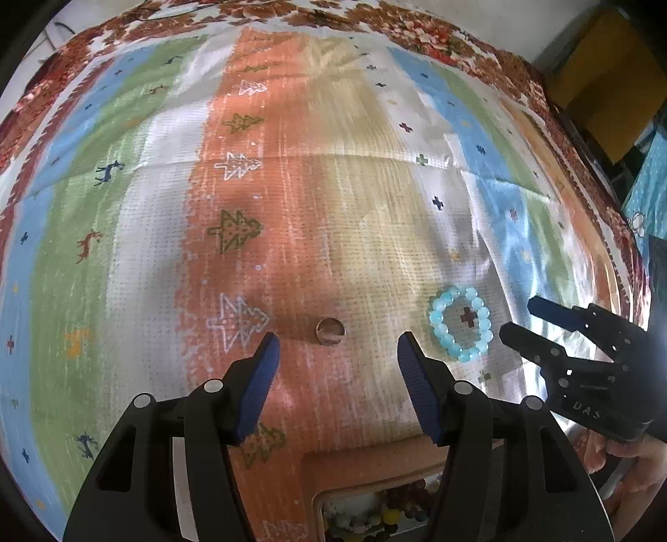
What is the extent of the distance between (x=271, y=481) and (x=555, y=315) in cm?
25.3

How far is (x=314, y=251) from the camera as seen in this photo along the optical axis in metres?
0.19

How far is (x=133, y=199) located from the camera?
162 millimetres

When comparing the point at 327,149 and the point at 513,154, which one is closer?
the point at 327,149

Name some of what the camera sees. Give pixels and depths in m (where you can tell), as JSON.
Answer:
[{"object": "striped cloth", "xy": [342, 200], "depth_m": 0.213}, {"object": "small metal ring", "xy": [329, 330]}]

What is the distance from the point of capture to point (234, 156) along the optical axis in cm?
20.3

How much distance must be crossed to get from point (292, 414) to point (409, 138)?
0.994 feet

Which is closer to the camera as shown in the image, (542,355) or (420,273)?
(542,355)

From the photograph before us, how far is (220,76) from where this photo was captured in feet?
0.79

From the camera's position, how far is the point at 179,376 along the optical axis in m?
0.13

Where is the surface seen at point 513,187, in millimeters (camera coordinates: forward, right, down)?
(309, 268, -134)

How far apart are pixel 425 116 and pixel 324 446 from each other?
0.40 meters

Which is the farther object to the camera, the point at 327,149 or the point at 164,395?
the point at 327,149

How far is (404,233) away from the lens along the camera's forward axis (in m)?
0.22

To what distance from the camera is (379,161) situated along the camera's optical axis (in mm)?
240

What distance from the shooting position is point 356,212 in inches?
8.36

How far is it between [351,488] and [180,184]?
244 mm

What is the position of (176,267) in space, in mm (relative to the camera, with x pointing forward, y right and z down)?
(158, -116, -5)
